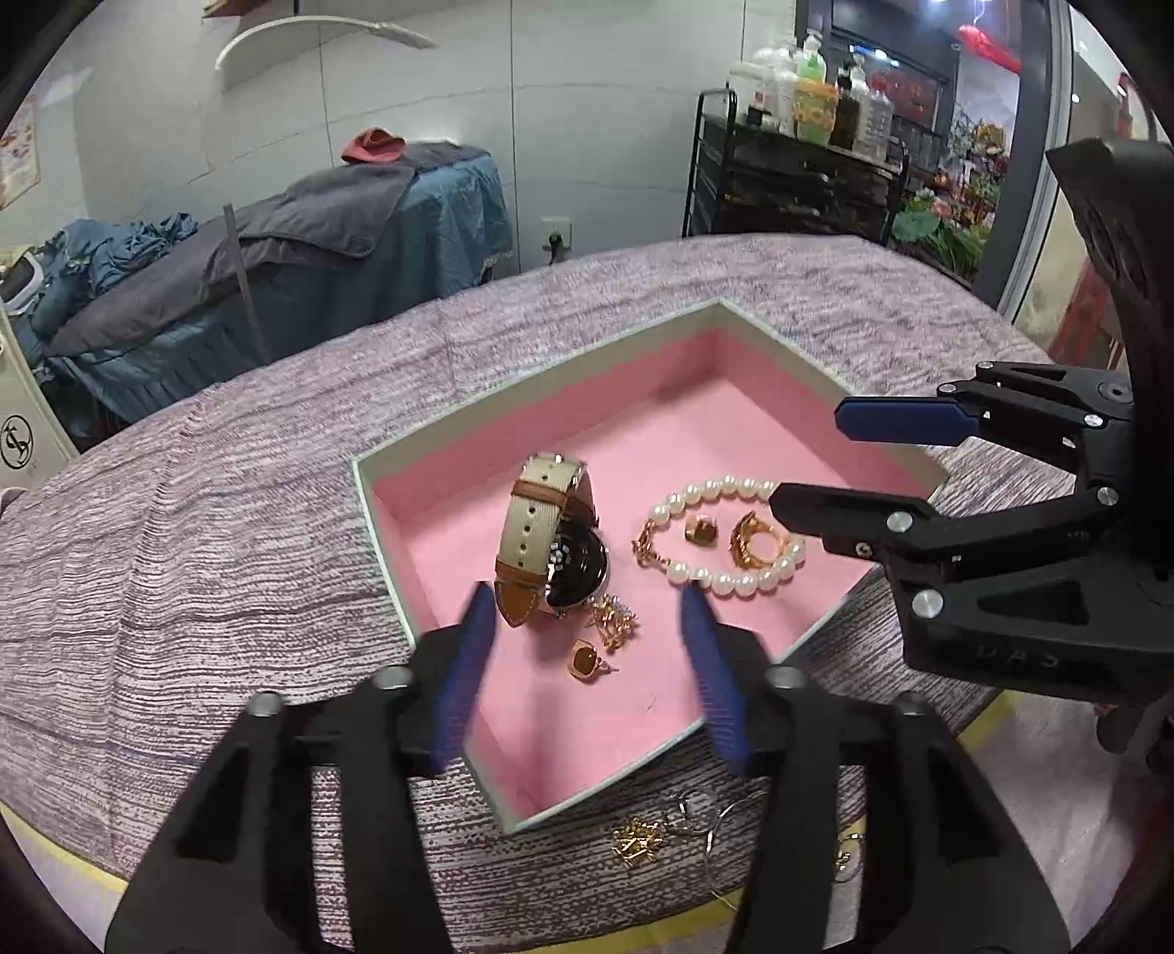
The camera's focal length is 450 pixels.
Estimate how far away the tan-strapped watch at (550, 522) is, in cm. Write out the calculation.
True span ≈ 5.4 cm
Edges: (528, 618), (566, 456)
Span in pixels = √((566 - 528)² + (618 - 456)²) = 166 px
Distance from the camera = focal length × true span / span in pixels = 450 × 5.4 / 166 = 14.6 cm
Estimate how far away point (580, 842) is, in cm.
11.5
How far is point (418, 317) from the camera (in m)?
0.332
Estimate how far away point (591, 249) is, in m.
1.226
